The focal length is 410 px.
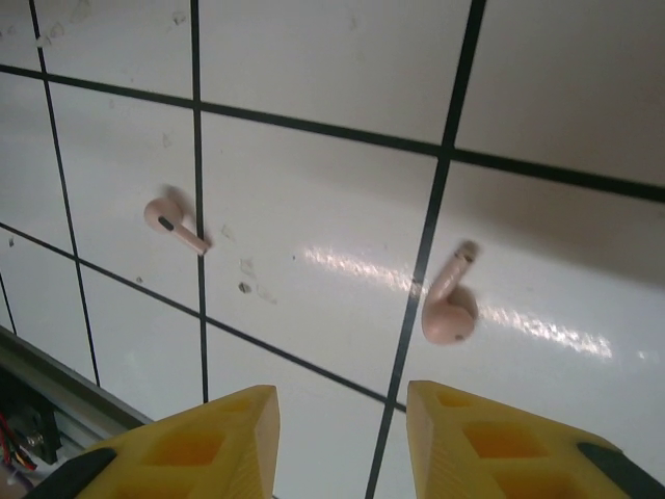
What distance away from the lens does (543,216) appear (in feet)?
0.38

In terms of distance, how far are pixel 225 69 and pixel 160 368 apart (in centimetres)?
17.2

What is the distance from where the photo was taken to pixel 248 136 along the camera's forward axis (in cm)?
15.5

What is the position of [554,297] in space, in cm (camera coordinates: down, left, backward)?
(1.3, -6.6, -12.2)

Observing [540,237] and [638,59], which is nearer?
[638,59]

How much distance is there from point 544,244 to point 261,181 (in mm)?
101

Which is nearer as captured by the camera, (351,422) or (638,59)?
(638,59)

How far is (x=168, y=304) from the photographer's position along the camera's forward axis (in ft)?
0.70

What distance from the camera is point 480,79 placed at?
0.368 ft

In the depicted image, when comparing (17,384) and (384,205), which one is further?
(17,384)

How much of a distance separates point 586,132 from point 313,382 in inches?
5.45

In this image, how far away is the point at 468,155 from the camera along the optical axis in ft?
0.39

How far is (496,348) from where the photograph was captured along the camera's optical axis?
0.447 ft

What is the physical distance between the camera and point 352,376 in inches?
6.69

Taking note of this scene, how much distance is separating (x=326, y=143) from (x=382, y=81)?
28 mm

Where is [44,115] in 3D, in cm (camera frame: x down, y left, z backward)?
(-7.1, 14.9, -21.0)

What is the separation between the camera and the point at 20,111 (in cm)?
21.9

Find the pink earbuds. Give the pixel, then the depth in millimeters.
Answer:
(449,310), 134 millimeters
